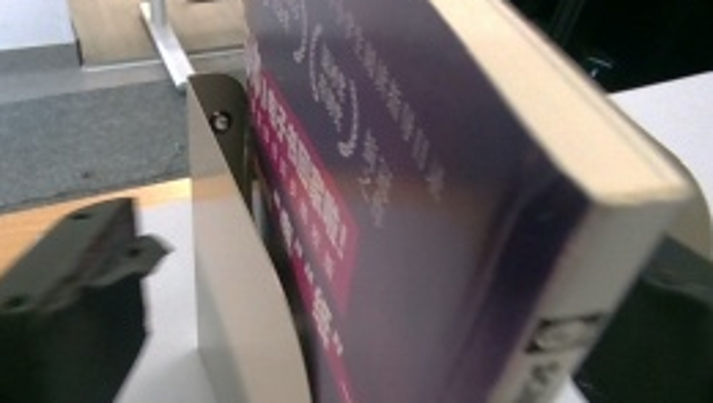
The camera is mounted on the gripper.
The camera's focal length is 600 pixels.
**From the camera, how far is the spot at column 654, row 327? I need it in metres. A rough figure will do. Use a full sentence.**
The camera is separated from the spot at column 654, row 327 by 0.08 m.

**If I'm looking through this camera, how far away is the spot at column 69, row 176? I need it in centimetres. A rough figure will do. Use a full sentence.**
Measured from the camera, the spot at column 69, row 176 is 136 cm away.

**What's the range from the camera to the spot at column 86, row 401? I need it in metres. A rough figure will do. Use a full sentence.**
The camera sees the spot at column 86, row 401 at a depth of 0.08 m.

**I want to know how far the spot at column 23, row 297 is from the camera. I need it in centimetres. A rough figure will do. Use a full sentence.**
The camera is separated from the spot at column 23, row 297 by 7 cm.

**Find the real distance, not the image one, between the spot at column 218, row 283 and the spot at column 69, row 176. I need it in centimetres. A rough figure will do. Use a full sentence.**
The distance separating the spot at column 218, row 283 and the spot at column 69, row 176 is roughly 129 cm.

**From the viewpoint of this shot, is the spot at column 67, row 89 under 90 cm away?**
no

